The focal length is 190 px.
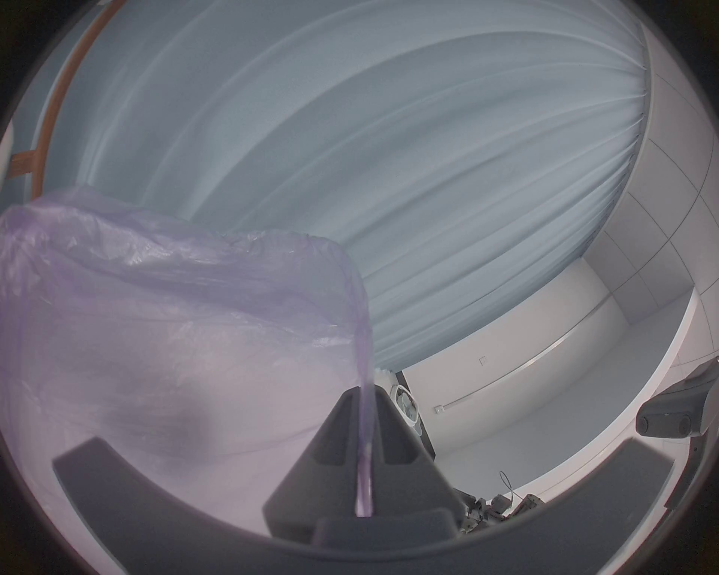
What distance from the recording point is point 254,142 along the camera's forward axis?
211mm

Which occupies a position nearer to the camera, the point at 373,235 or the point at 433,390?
the point at 373,235

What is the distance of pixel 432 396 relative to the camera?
6.096 ft

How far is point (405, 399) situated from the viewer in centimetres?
176.8

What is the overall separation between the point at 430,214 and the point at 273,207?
15.56 inches

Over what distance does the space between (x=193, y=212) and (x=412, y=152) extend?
41.2 cm

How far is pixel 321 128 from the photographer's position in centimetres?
26.3

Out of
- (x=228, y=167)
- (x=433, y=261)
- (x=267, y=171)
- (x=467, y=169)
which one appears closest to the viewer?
(x=228, y=167)

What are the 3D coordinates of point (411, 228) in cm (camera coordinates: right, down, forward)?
(13.9, -16.1, 49.9)

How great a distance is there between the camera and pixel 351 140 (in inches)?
12.89

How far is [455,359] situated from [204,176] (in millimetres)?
2260

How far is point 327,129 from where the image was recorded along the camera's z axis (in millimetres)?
270

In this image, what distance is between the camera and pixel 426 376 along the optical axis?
192.2 centimetres

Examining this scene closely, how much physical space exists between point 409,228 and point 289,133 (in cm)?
36.7

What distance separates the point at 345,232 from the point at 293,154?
0.25m

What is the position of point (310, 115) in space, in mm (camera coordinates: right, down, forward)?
(-72, -252, 218)

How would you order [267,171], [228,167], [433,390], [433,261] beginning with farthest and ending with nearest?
[433,390], [433,261], [267,171], [228,167]

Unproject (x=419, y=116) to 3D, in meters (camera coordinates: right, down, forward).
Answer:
(0.119, -0.343, 0.299)

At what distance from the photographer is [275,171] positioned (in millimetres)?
306

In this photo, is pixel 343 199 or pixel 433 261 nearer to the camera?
pixel 343 199

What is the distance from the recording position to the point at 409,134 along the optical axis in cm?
32.0

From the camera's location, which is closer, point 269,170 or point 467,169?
point 269,170

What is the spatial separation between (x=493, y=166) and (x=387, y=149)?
36.8cm
